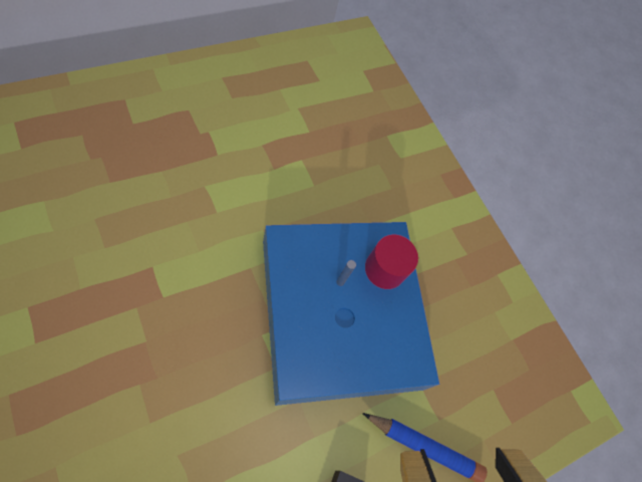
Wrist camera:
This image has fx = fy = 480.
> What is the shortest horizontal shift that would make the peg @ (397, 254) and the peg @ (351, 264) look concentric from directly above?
About 0.05 metres.
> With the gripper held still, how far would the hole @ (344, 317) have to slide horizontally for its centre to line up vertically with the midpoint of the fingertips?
About 0.14 metres.
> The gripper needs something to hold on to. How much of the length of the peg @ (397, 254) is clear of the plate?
About 0.04 metres.
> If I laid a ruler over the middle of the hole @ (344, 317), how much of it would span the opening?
About 0.02 metres.
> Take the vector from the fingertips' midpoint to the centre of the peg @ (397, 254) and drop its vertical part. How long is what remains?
About 0.21 metres.
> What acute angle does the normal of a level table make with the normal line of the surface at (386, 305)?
About 0 deg.
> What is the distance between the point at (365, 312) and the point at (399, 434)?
About 0.12 metres.
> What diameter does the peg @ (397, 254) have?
About 0.05 metres.
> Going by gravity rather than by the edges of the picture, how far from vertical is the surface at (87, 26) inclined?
About 0 deg.
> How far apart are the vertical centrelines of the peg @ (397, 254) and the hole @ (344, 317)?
About 0.07 metres.
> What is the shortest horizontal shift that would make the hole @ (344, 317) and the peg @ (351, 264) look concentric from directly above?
About 0.04 metres.
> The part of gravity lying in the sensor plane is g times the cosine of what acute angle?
About 63 deg.
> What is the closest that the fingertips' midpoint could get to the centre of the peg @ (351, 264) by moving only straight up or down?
About 0.17 metres.
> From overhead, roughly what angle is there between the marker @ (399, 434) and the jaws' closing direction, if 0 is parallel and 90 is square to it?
About 26 deg.
